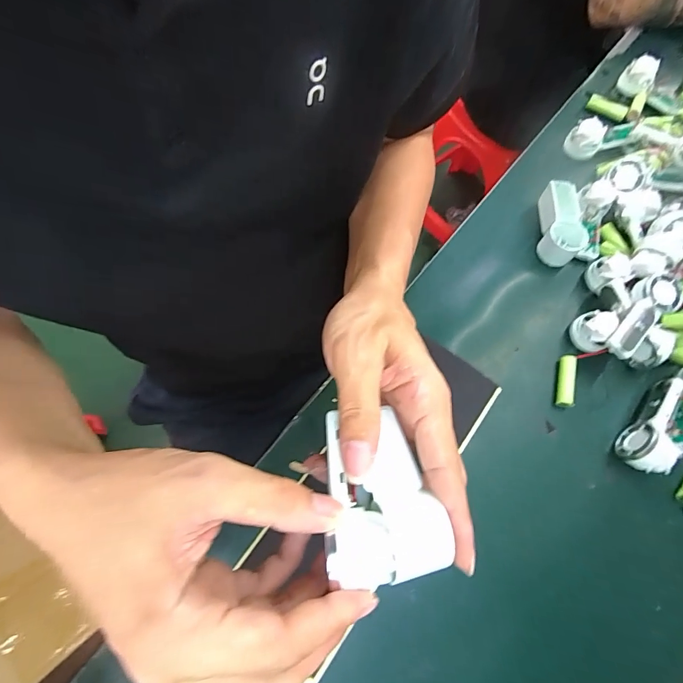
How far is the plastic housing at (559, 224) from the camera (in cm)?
43.6
